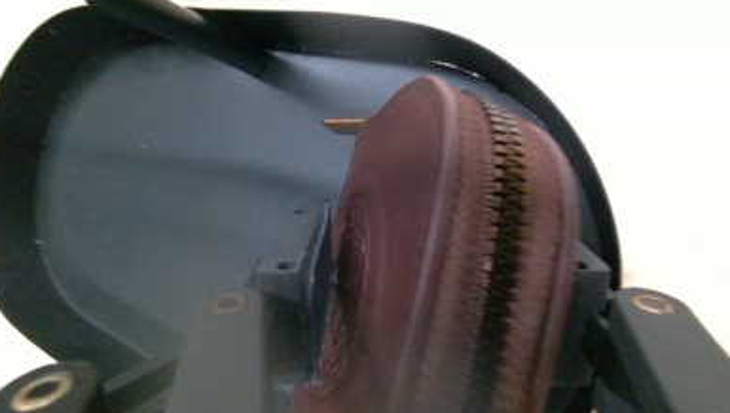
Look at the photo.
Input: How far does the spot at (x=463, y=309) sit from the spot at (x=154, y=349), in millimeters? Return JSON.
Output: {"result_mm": 179}
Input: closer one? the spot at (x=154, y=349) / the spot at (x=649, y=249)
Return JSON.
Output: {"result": "spot at (x=649, y=249)"}
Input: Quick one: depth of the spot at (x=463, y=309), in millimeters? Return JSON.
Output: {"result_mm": 62}
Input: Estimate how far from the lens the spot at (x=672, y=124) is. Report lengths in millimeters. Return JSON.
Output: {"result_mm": 110}
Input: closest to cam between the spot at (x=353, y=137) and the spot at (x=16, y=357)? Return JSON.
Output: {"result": "spot at (x=353, y=137)"}
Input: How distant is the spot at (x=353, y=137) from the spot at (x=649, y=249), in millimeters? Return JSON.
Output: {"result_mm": 99}
